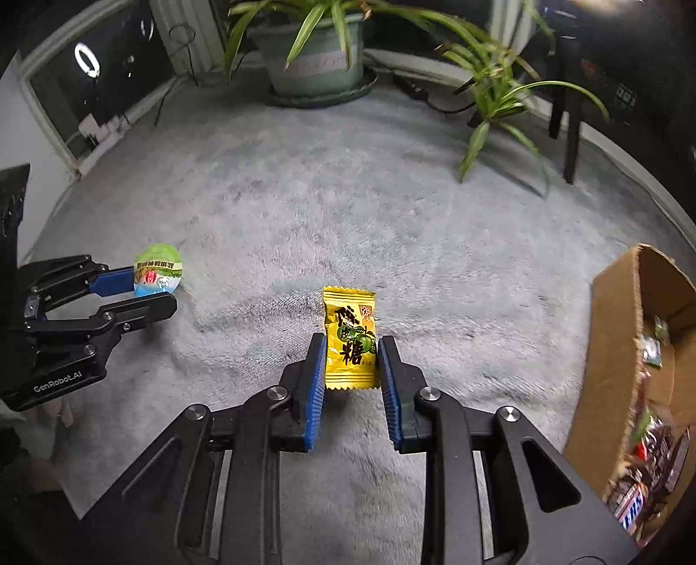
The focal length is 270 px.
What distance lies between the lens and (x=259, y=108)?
1.002ft

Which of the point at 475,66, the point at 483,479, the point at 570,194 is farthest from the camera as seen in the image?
the point at 570,194

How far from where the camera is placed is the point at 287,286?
175 mm

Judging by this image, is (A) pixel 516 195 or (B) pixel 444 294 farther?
(A) pixel 516 195

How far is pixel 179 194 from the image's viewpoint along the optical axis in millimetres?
237

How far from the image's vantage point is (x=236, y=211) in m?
0.21

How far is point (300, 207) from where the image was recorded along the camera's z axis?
206 mm

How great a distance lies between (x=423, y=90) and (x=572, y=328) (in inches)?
12.51

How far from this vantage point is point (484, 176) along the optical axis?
209 mm

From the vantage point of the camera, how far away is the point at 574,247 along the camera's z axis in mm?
168

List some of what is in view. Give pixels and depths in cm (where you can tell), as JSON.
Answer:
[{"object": "dark chair leg", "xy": [572, 131]}, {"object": "cardboard box", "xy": [618, 348]}, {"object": "yellow candy packet", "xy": [350, 341], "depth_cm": 12.0}]

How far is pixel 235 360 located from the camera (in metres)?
0.15

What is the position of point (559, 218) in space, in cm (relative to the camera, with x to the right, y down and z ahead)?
(19.0, -5.1, 18.3)

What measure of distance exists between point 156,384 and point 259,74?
52.7 cm

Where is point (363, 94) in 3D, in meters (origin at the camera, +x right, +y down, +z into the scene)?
(0.019, -0.231, 0.289)

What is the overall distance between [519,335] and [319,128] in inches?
10.60

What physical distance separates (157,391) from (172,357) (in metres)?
0.03

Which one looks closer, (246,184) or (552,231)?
(552,231)
